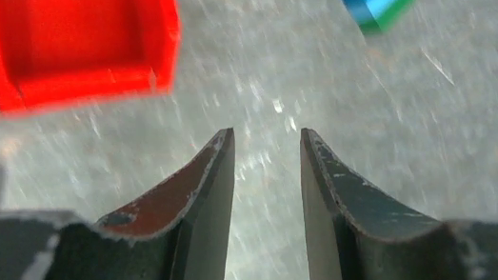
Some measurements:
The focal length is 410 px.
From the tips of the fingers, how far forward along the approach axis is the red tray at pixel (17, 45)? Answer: 14.2 centimetres.
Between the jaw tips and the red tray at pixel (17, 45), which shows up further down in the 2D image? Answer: The jaw tips.
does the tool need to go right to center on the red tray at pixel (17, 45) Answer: Nope.
